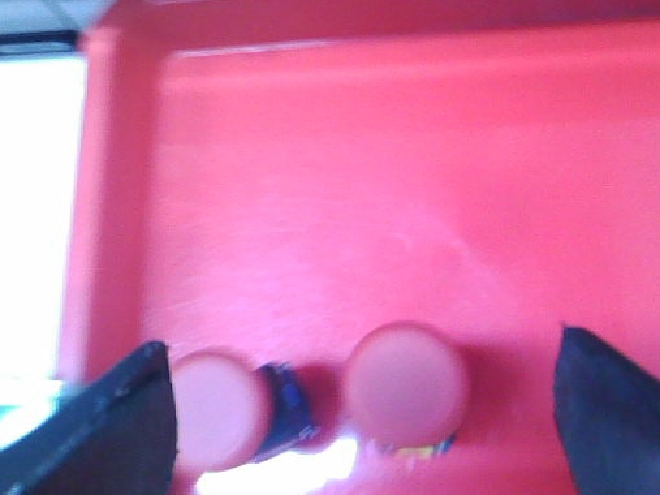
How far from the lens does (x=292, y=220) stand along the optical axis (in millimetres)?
289

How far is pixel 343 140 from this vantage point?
29.4 cm

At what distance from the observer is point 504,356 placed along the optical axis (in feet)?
0.855

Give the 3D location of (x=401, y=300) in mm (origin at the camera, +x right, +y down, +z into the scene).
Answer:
(31, 22, 274)

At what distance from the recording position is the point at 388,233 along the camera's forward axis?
282 millimetres

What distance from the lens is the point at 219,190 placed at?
0.297 m

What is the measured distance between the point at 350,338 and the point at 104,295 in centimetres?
10.3

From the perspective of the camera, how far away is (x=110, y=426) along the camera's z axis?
3.55 inches

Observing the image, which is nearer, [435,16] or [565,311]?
[565,311]

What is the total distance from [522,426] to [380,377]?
93 mm

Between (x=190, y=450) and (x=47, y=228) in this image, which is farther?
(x=47, y=228)

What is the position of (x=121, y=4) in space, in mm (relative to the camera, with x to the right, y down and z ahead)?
(-92, -108, 285)

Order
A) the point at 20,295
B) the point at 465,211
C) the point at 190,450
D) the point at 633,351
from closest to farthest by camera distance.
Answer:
the point at 190,450 < the point at 633,351 < the point at 465,211 < the point at 20,295

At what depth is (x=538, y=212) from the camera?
0.892 ft

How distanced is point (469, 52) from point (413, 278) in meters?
0.109

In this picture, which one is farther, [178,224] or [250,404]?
[178,224]

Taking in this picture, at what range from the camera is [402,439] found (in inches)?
7.32

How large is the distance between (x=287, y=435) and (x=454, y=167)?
0.134 m

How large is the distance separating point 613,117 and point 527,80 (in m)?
0.041

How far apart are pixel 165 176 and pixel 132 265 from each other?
0.146 feet

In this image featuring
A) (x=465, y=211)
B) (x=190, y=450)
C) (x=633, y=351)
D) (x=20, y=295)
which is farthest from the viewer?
(x=20, y=295)

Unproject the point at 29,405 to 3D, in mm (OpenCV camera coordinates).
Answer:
(-97, 51, 216)

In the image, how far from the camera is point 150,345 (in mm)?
112
